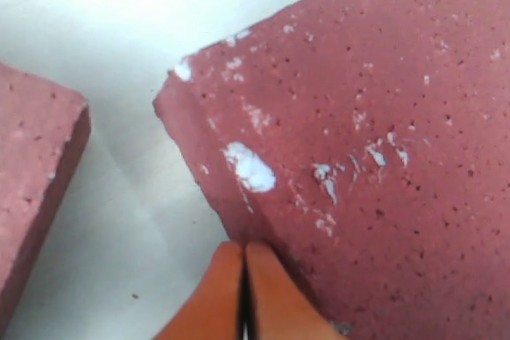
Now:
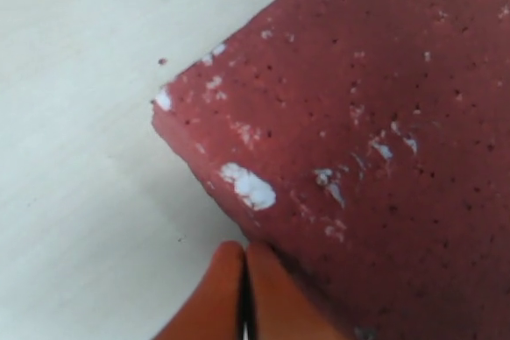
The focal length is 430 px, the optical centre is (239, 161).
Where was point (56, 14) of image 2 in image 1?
out of view
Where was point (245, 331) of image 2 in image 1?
on the gripper
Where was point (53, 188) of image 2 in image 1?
hidden
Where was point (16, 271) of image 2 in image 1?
hidden
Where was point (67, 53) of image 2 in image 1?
out of view
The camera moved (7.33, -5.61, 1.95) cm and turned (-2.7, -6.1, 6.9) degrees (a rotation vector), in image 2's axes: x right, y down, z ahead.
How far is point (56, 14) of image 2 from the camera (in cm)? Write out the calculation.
Same point in image 1: out of view, so can't triangulate
Depth by eye ≈ 14.4 cm
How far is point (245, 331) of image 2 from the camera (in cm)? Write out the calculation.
Same point in image 1: it moves with the camera, so can't triangulate
Depth by eye ≈ 10.8 cm
